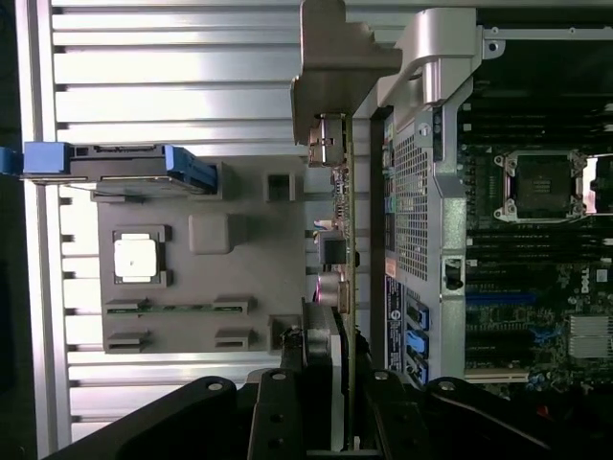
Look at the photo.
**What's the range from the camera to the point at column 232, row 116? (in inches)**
15.8 in

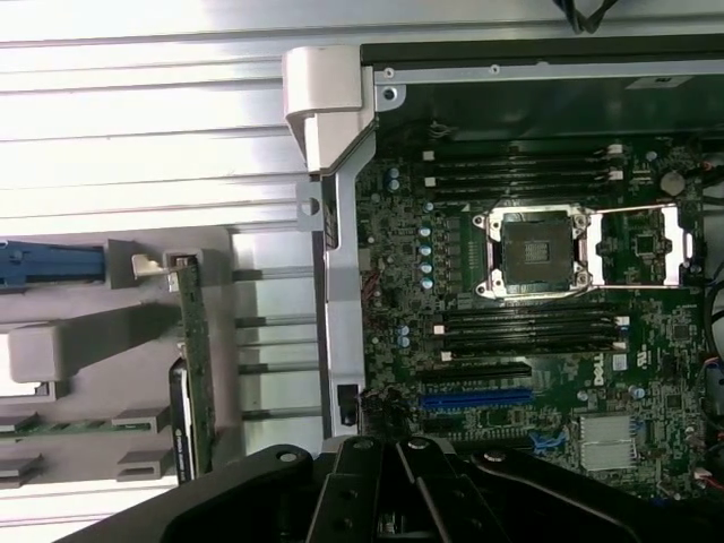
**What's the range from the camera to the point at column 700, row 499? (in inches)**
14.6 in

